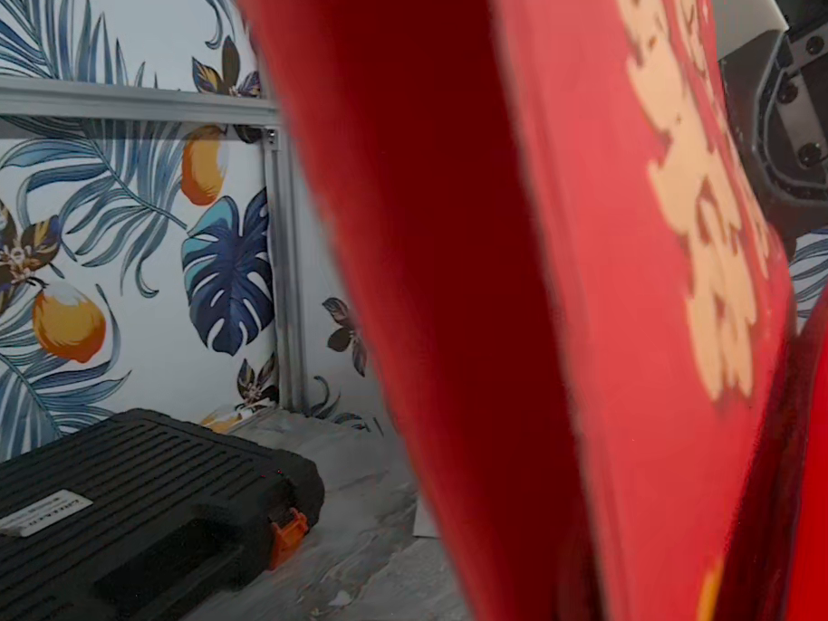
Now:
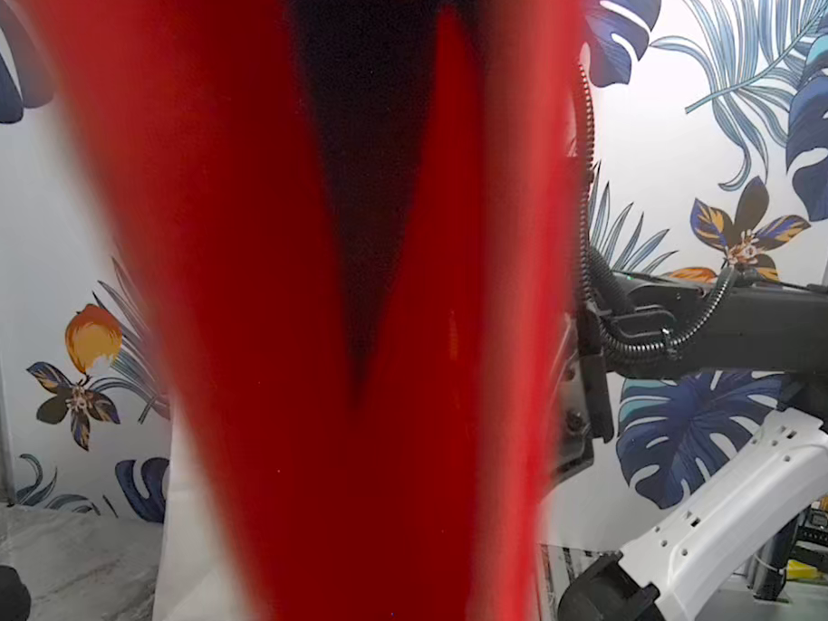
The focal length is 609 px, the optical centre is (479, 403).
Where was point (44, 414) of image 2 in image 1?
[333, 342]
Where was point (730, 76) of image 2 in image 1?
out of view
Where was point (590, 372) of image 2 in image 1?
moved
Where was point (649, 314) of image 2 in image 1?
moved
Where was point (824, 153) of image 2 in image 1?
out of view
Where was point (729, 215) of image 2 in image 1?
out of view
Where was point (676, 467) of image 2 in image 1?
out of view
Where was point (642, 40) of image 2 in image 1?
out of view
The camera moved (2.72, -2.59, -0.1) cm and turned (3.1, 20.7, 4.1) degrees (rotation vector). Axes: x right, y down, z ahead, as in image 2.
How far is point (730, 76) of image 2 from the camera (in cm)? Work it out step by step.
In image 1: out of view, so can't triangulate
Depth by eye: about 64.9 cm
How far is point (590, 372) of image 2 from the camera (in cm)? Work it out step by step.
In image 1: it moved, so can't triangulate
Depth by eye: about 29.9 cm
